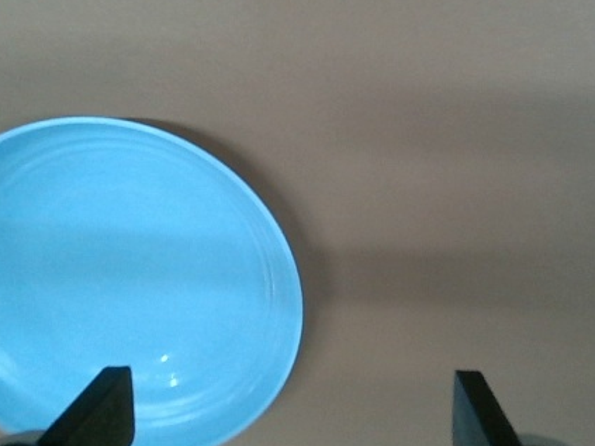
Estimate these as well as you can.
Prompt: Estimate the distance from the camera to the blue plate @ (107,289). Use inches.
Response: 12.0

Prompt: Between pixel (328,419) and pixel (417,225), which is further from where the shot was taken?
Response: pixel (328,419)

Prompt: Compute the depth of pixel (42,372) in camera coordinates. Use inches.
Response: 12.7

Prompt: Distance of pixel (318,186) from the lens? Use inches.
Response: 11.2

